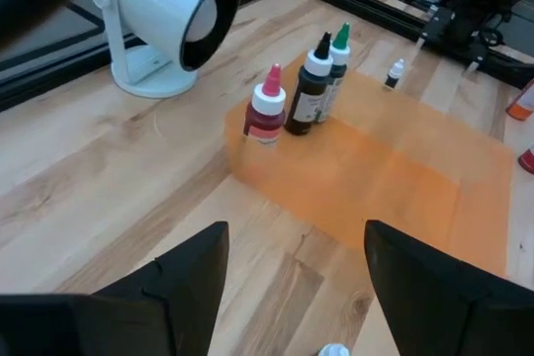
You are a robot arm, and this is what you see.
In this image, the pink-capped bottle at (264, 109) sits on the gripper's left.
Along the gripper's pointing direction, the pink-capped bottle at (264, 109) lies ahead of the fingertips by 17.1 centimetres.
